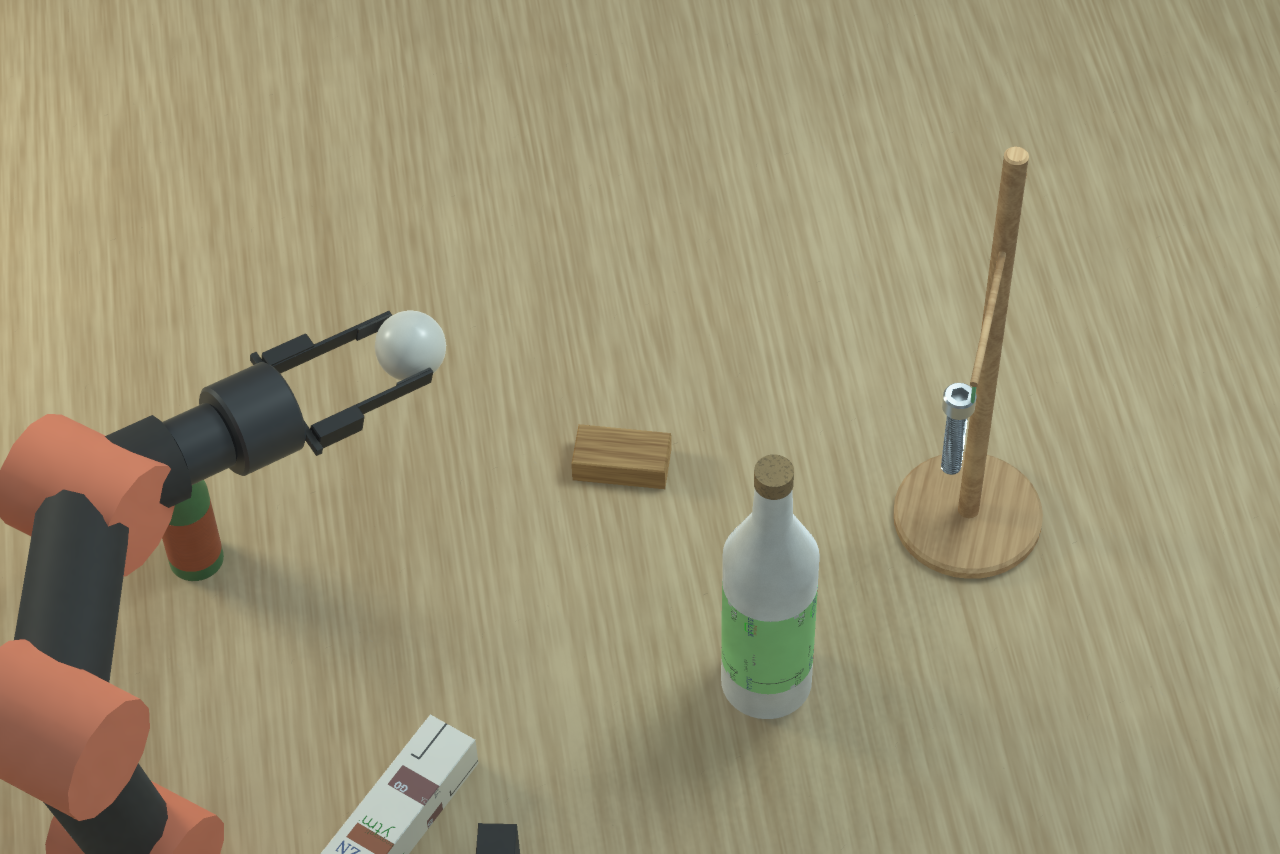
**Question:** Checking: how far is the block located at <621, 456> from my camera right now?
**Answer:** 8.0 feet

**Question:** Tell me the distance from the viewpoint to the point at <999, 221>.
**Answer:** 6.9 feet

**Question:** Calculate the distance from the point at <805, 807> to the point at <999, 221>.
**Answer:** 1.7 feet

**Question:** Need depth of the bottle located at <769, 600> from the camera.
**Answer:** 7.1 feet

